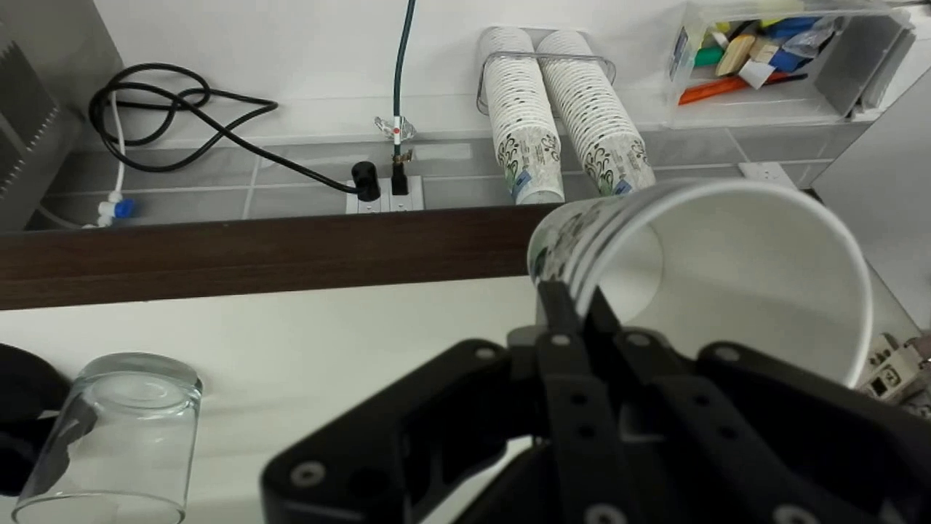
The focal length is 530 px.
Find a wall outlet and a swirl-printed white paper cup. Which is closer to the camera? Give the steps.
Wall outlet: at (764, 168), depth ≈ 94.9 cm
Swirl-printed white paper cup: at (722, 259), depth ≈ 21.0 cm
Depths: 21.0 < 94.9
Answer: swirl-printed white paper cup
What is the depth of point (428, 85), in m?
0.965
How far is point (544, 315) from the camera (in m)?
0.149
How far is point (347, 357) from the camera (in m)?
0.352
